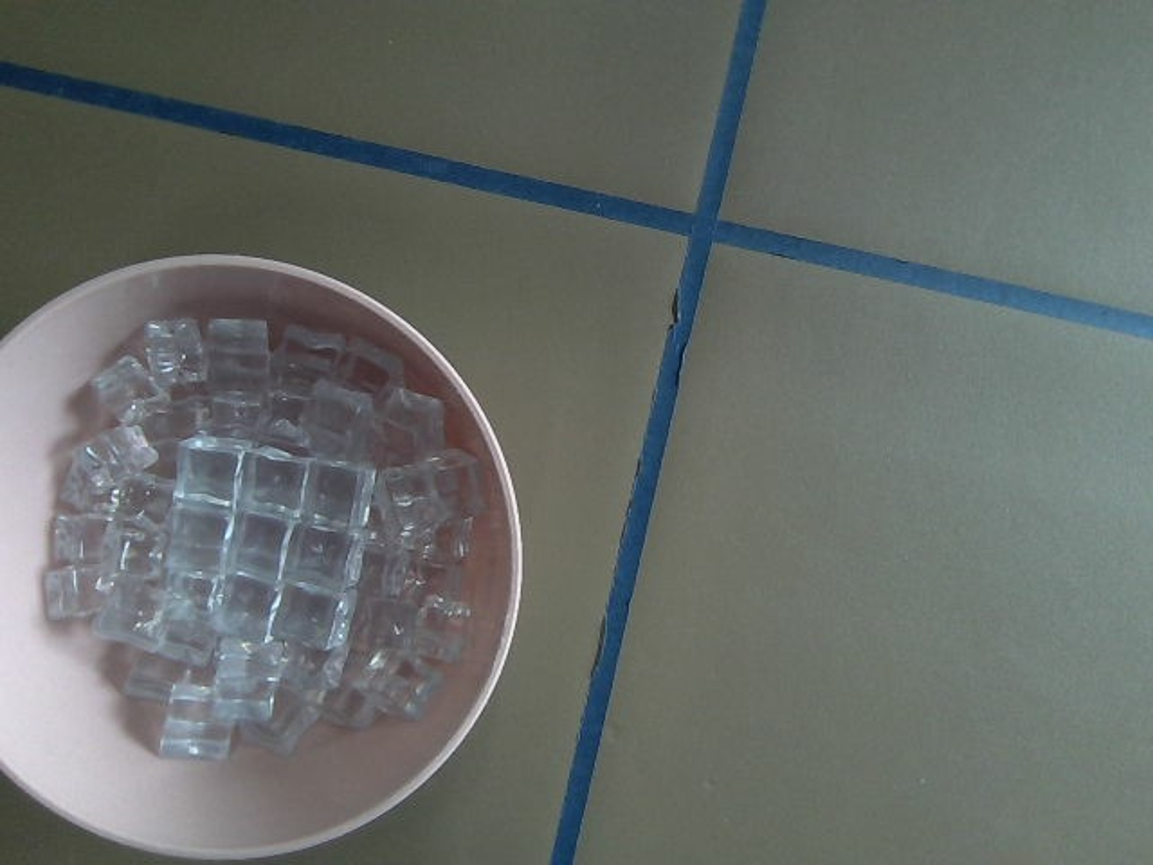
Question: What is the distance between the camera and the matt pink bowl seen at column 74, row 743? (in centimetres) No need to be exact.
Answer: 30

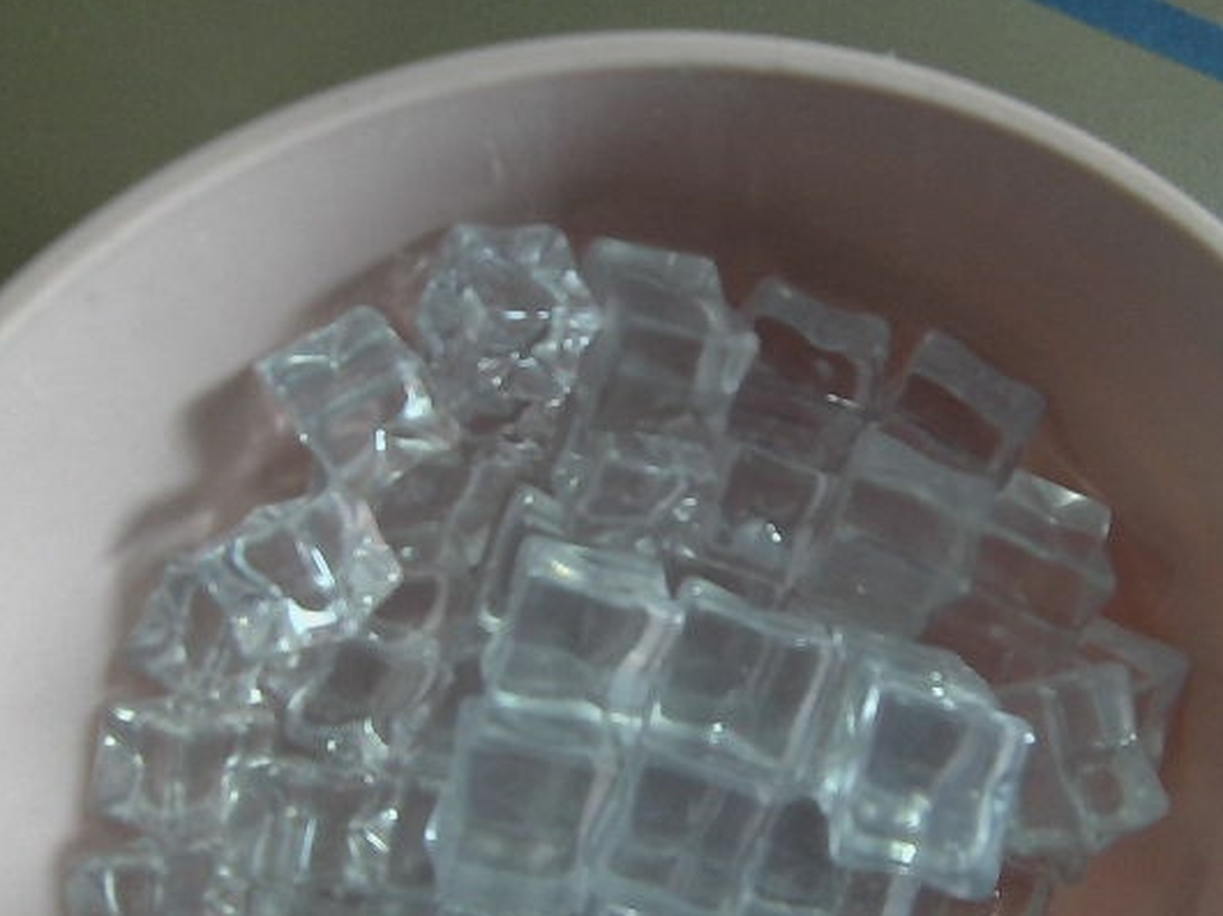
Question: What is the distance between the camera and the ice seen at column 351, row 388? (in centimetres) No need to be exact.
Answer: 15

